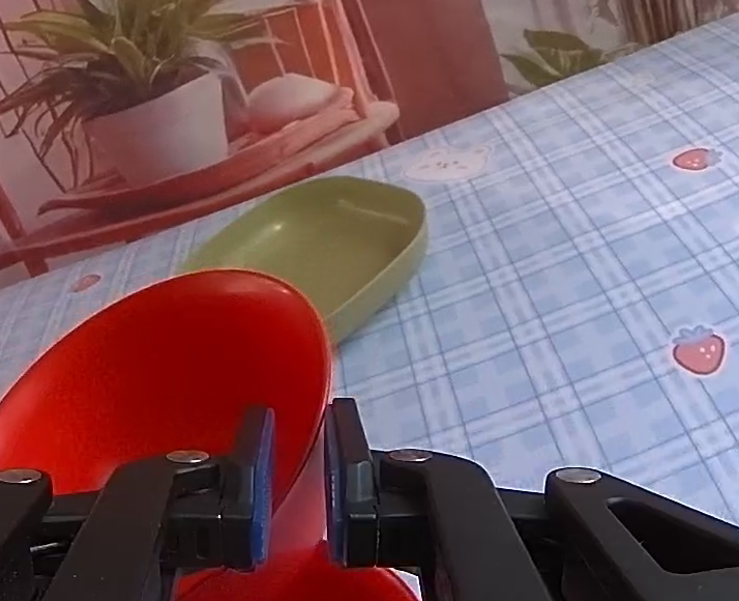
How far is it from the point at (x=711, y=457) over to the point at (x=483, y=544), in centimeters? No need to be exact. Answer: about 24 cm
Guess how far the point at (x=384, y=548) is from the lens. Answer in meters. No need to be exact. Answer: about 0.10 m
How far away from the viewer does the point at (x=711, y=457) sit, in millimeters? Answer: about 281 mm
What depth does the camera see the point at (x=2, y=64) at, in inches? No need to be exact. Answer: about 26 in
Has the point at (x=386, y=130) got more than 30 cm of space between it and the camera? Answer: yes
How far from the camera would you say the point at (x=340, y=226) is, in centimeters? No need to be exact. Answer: about 49 cm
